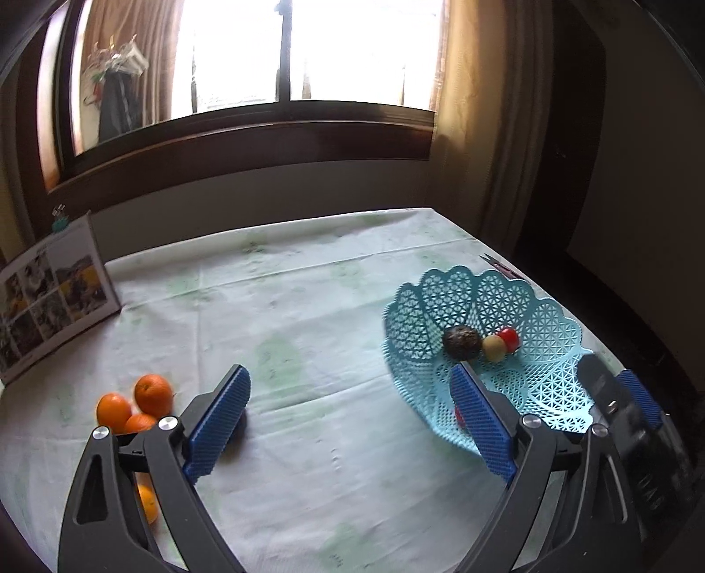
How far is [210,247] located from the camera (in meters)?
0.37

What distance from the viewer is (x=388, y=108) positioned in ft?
2.44

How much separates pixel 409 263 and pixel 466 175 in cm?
56.2

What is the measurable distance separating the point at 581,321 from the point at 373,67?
1.80 metres

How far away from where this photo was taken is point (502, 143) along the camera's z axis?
25.21 inches

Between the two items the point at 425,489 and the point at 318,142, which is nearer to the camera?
the point at 425,489

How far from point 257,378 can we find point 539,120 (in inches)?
43.33

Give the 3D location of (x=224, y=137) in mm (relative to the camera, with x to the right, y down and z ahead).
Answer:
(-304, -374, 534)

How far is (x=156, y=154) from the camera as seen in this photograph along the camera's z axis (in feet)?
1.55

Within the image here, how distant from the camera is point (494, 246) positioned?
0.94 metres

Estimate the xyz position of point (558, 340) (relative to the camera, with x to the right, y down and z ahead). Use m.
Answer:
(0.223, 0.052, 0.223)

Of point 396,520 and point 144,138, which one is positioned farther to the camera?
point 144,138

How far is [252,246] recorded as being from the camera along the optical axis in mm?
393

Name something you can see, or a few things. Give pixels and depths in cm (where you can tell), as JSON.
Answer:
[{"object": "propped photo card", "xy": [53, 308]}, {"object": "pale cloth-covered table", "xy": [308, 308], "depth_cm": 30.1}, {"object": "dark mottled round fruit", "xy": [461, 343], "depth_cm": 23.7}, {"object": "small pale yellow fruit", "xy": [493, 347], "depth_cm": 23.3}]

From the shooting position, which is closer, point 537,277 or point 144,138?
point 144,138

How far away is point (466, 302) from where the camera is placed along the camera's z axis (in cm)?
28.2

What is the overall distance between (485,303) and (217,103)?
0.81 metres

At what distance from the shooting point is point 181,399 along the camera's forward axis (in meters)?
0.20
